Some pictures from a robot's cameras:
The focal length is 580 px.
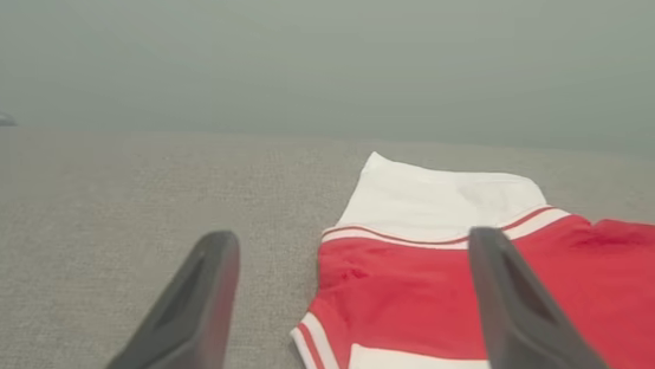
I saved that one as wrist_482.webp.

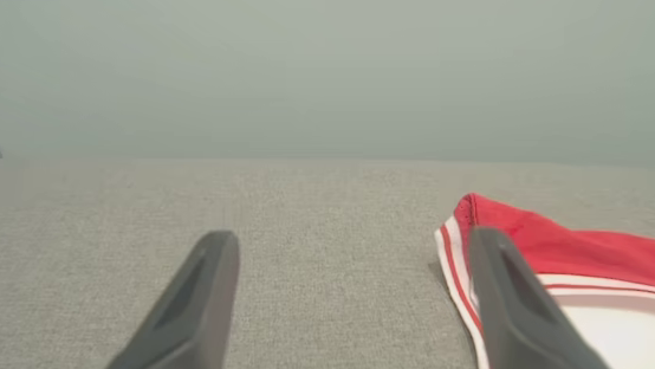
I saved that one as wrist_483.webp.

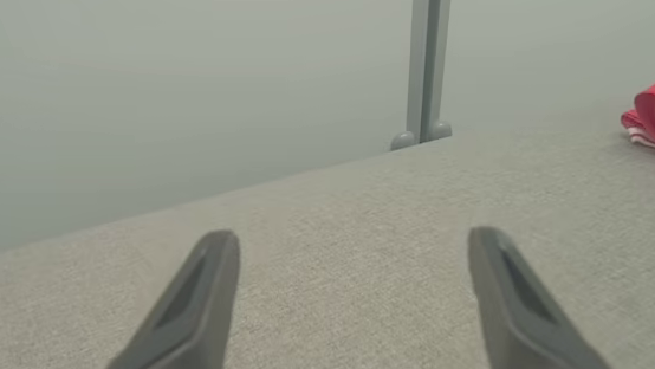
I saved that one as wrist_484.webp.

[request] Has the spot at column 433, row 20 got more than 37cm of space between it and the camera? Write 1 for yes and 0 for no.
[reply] 1
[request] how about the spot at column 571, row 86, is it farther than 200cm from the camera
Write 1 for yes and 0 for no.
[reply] 0
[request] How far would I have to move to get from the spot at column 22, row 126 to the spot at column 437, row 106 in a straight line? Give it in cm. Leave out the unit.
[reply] 52.0
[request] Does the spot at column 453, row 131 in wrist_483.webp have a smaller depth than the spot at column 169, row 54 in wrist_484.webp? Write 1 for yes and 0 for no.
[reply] 0
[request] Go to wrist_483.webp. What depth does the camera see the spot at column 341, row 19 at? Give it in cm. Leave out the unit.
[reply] 71.6
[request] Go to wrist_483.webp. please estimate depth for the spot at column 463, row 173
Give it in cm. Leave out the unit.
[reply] 45.7
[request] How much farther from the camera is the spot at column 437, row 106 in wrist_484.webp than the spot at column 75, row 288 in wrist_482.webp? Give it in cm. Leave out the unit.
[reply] 54.2
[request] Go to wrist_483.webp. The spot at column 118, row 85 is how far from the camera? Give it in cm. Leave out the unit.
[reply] 73.9
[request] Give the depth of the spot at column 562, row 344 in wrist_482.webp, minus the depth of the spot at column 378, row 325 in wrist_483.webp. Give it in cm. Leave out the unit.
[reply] -20.2
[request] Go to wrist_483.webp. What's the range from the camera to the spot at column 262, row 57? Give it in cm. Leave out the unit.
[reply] 73.1
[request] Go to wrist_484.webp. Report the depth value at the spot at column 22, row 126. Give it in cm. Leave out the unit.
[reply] 57.0
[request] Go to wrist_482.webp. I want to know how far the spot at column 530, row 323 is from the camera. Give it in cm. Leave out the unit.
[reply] 8.1
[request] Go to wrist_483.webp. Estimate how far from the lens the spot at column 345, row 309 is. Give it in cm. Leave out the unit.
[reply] 28.9
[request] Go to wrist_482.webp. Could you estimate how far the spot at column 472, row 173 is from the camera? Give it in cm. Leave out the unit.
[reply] 43.8
